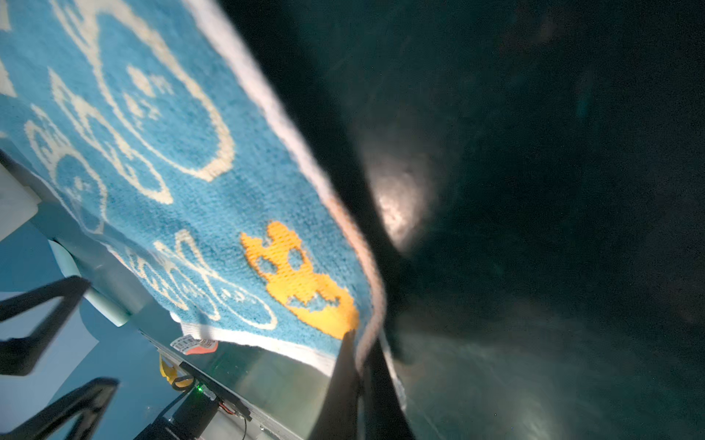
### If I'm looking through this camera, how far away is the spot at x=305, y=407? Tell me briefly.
The range from the camera to the spot at x=305, y=407 is 0.222 meters.

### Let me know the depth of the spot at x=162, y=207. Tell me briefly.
Along the camera's viewing axis, the spot at x=162, y=207 is 0.105 meters out.

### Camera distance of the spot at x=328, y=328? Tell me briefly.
The spot at x=328, y=328 has a depth from the camera of 0.103 meters.

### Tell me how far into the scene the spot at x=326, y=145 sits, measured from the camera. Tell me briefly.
Relative to the camera, the spot at x=326, y=145 sits at a depth of 0.061 meters.

